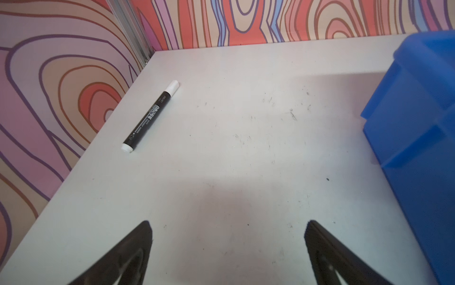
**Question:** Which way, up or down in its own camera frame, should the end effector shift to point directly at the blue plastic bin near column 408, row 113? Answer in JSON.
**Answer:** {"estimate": "up"}

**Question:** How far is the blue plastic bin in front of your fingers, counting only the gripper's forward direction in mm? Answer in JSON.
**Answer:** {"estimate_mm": 60}

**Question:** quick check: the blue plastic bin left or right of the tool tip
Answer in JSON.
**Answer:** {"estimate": "right"}

